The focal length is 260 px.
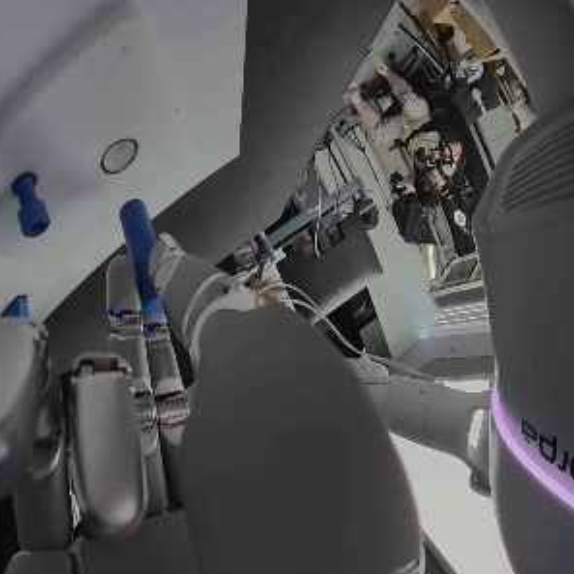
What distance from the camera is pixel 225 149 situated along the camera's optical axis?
0.21 metres

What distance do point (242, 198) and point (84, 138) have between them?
10.80 inches

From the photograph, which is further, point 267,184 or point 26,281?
point 267,184

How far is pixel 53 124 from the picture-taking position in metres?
0.07

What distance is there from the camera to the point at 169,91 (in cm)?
11.5

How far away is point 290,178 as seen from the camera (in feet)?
1.41

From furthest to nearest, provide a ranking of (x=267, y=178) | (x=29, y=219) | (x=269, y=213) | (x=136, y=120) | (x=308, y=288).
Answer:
(x=308, y=288), (x=269, y=213), (x=267, y=178), (x=136, y=120), (x=29, y=219)

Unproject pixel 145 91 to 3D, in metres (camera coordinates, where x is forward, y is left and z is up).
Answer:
(0.101, 0.059, 0.078)

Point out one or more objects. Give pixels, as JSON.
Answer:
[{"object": "blue peg", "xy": [140, 244]}]

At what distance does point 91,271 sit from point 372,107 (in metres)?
2.67

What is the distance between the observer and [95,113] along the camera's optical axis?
3.35 inches

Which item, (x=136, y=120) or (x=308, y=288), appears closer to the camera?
(x=136, y=120)

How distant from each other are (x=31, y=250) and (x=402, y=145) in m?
2.86

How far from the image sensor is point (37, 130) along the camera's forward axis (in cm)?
6.5

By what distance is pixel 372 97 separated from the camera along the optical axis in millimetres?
2267

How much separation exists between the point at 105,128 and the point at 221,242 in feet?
1.26

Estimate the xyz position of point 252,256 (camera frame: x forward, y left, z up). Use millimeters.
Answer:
(1404, 183, 134)

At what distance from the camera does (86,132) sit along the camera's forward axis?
3.45 inches
